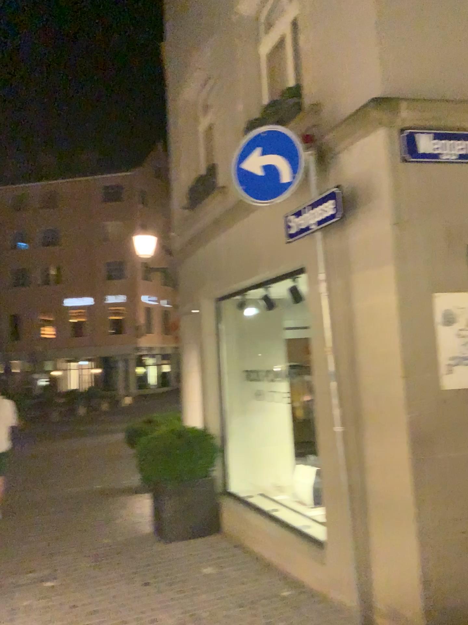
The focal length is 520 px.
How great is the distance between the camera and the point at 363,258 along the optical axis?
337 centimetres

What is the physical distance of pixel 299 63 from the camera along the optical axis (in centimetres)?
438

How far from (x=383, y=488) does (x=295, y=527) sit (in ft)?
4.84

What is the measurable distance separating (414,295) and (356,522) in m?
1.53

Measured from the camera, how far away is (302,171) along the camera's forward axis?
4074 millimetres

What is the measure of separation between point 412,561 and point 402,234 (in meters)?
1.90

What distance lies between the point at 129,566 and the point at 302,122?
4.07 meters

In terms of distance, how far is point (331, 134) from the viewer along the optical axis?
3545 millimetres

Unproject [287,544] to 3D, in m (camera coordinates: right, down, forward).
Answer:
(0.46, 2.01, 4.40)

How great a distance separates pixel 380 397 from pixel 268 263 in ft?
6.12

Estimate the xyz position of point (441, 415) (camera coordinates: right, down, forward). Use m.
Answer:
(1.16, 0.61, 2.90)

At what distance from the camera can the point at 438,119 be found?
3.13m

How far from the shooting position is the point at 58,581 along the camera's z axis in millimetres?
4387

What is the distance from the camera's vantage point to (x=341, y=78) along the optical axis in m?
3.71

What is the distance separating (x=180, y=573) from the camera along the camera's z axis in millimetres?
4367

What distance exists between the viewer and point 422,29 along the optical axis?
3445 mm

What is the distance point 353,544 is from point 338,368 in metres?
1.17

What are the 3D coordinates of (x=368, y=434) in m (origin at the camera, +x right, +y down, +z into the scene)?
(0.87, 0.83, 3.36)
